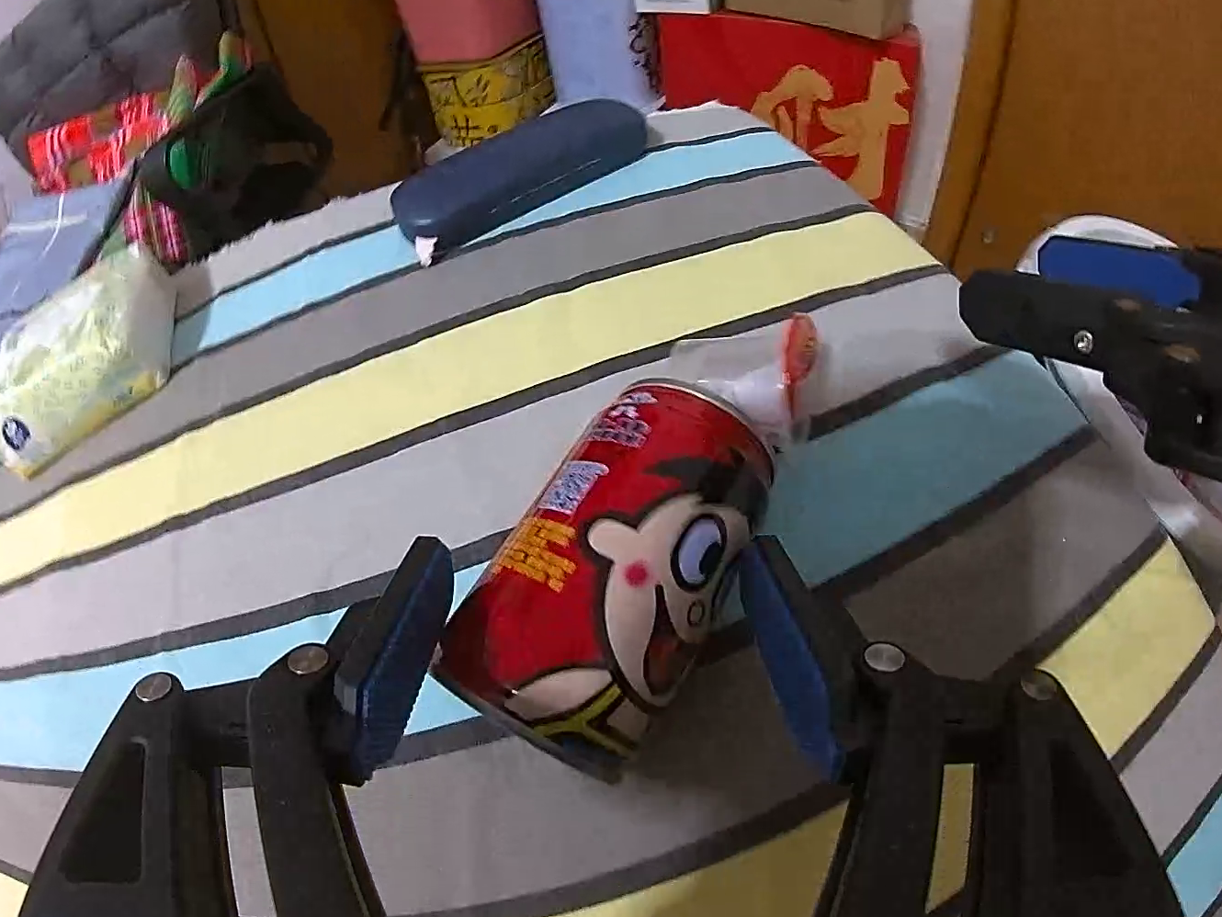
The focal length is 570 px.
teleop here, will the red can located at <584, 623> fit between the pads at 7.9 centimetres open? yes
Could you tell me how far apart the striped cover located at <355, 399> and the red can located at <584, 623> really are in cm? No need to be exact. 14 centimetres
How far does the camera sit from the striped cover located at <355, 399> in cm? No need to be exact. 20 centimetres
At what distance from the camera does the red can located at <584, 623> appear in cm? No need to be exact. 10 centimetres
